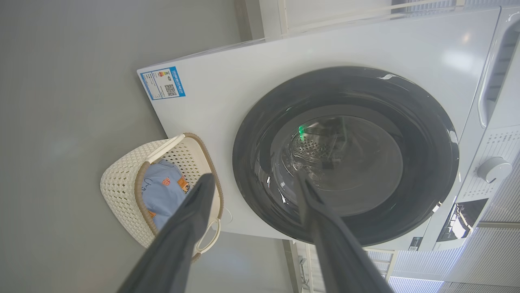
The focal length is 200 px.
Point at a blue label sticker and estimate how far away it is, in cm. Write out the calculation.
Pixel: (161, 79)
Edge pixels: (159, 69), (165, 98)
Apparent span = √((165 - 159)² + (98 - 69)²) = 30 px
Physical span ≈ 6.4 cm
Distance = focal length × physical span / apparent span = 200 × 6.4 / 30 = 42.7 cm
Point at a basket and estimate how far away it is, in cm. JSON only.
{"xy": [125, 204], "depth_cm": 36.8}
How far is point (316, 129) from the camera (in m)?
0.485
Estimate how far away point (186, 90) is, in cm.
45.5
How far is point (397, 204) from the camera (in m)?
0.472
